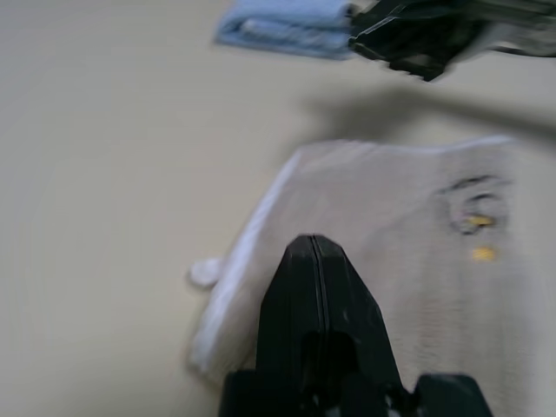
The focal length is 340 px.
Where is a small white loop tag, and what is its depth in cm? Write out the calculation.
Position in the image: (206, 273)
Endpoints: (188, 272), (220, 272)
Span in pixels = 220 - 188 = 32 px
Actual span ~ 1.8 cm
Depth = focal length * actual span / span in pixels = 340 * 1.8 / 32 = 19.1 cm
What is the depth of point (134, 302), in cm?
17.9
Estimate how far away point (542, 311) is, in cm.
19.8
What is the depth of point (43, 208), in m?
0.22
